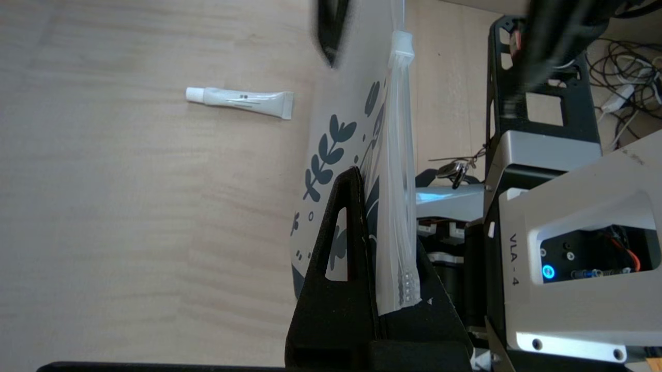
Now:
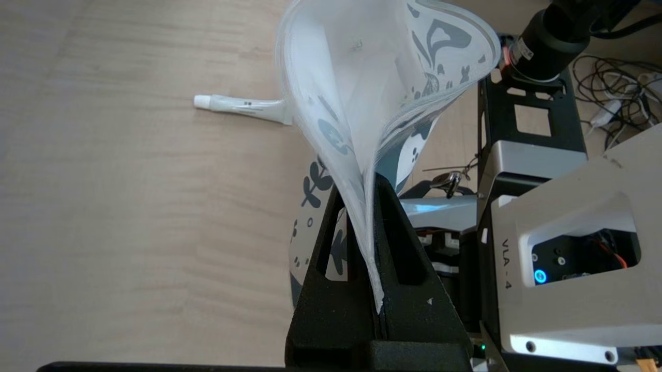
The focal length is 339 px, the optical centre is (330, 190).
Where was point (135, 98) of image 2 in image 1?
[123, 90]
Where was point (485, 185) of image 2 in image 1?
[493, 177]
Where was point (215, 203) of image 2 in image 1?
[209, 204]
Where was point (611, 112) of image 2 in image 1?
[623, 98]
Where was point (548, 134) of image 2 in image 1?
[560, 124]
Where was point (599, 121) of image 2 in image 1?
[610, 107]
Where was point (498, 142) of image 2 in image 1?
[508, 133]
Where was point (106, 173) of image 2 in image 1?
[94, 172]
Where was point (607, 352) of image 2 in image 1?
[616, 350]
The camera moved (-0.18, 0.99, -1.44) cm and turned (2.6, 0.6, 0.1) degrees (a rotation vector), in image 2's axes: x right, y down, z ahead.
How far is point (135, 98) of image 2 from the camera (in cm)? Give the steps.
Match in image 1: (123, 90)
Lens distortion: small
Corrected for the turn = (123, 90) rotated by (-2.6, -0.6, -0.1) degrees = (121, 106)
Disparity in x = 121 − 135 = -14 px
Pixels from centre = 121 − 330 = -209 px
Depth = (focal length × move right − pixels from centre × move ahead) ÷ disparity = (339 × (-0.18) − (-209) × (-1.44)) ÷ (-14) = (-61.02 − 300.96) ÷ (-14) = -361.98 ÷ (-14) = 25.9 cm
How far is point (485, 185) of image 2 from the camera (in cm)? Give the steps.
Match in image 1: (493, 177)
Lens distortion: small
Corrected for the turn = (493, 177) rotated by (-2.6, -0.6, -0.1) degrees = (489, 192)
Disparity in y = 192 − 185 = 7 px, too small to triangulate
Depth by eye ≈ 48.5 cm
